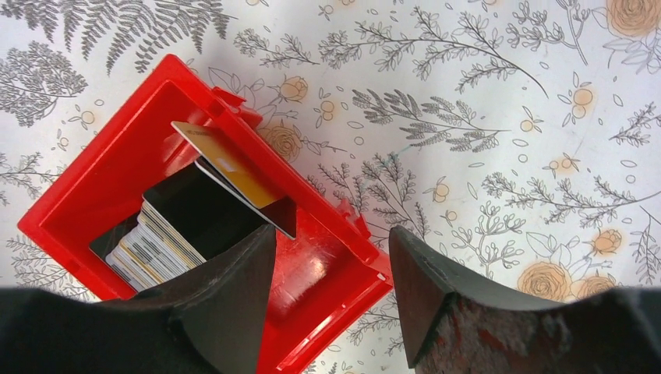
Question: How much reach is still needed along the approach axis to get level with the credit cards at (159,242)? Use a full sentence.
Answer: The remaining forward travel before the fingers are even with the credit cards at (159,242) is 1.0 cm.

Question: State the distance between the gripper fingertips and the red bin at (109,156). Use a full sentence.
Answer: From the fingertips, the distance to the red bin at (109,156) comes to 11.8 cm.

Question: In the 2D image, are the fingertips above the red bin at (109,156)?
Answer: No.

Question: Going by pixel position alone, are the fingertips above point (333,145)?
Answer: No.

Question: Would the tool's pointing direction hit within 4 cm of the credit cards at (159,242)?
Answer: No

